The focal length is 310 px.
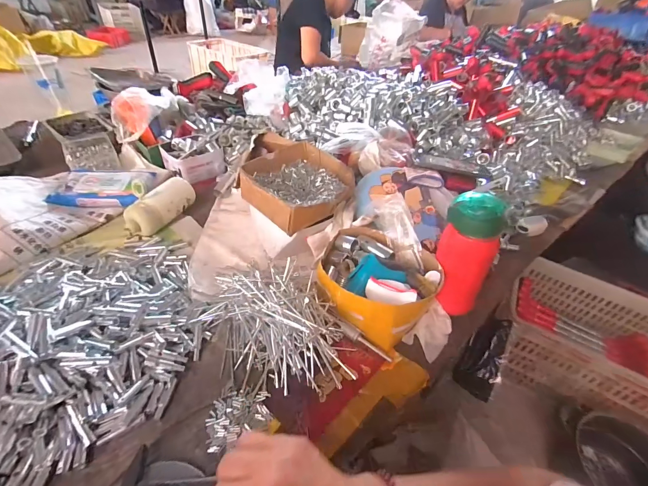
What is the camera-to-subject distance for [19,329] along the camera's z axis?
0.389 meters

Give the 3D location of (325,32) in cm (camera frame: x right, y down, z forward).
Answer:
(1.0, -114.8, 171.0)

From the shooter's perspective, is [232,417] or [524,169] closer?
[232,417]

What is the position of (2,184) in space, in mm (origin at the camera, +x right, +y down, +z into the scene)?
(-587, -107, 574)

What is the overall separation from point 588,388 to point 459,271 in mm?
750

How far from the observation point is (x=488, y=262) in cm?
45.5

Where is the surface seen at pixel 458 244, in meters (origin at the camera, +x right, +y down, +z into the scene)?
(0.196, 0.001, 0.459)

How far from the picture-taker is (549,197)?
842mm

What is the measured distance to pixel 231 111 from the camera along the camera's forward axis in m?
0.896

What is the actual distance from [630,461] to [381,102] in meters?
1.143

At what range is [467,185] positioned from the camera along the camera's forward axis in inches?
25.31

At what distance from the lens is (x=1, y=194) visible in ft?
1.831

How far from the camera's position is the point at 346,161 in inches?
28.52

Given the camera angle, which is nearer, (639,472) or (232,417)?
(232,417)

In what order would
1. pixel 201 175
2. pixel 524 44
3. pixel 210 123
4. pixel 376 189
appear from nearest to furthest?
pixel 376 189, pixel 201 175, pixel 210 123, pixel 524 44

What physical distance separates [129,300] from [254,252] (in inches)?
9.12

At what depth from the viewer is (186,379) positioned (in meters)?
0.423

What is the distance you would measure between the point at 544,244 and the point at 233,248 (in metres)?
0.686

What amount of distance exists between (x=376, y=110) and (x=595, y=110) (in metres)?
1.187

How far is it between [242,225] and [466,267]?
0.456 metres

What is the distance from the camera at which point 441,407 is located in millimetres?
972

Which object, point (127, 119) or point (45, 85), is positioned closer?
point (127, 119)

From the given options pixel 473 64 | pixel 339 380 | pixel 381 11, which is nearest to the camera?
pixel 339 380
